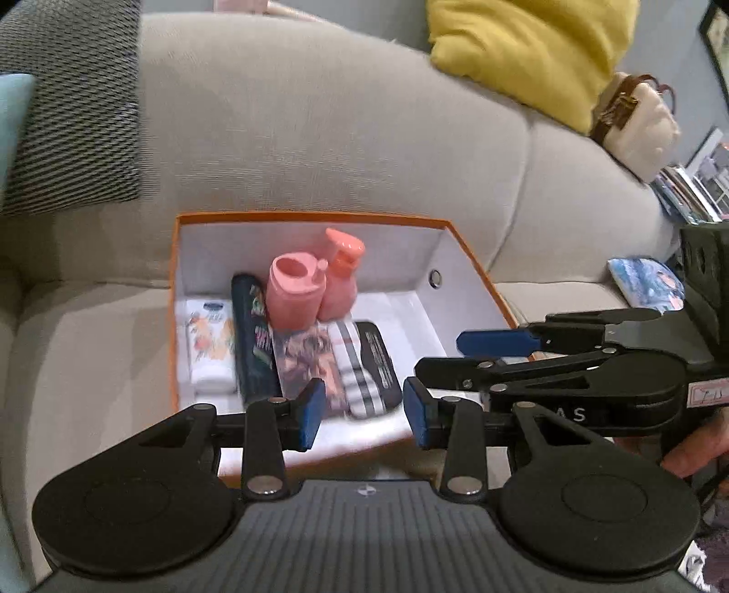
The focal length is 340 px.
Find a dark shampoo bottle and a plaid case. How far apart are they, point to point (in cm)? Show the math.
Dark shampoo bottle: pixel (252, 346), depth ≈ 29.1 cm
Plaid case: pixel (364, 365), depth ≈ 33.5 cm
Gap across the image ≈ 10.2 cm
Depth gap = 33.5 - 29.1 = 4.4 cm
Distance = sqrt(gap across the image^2 + depth gap^2) = sqrt(10.2^2 + 4.4^2) = 11.1 cm
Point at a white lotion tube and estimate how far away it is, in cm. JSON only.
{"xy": [208, 342], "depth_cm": 29.0}
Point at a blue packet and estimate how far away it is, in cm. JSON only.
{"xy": [647, 282], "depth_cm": 61.7}
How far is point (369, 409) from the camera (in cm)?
30.9
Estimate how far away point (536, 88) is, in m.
0.402
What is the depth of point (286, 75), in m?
0.290
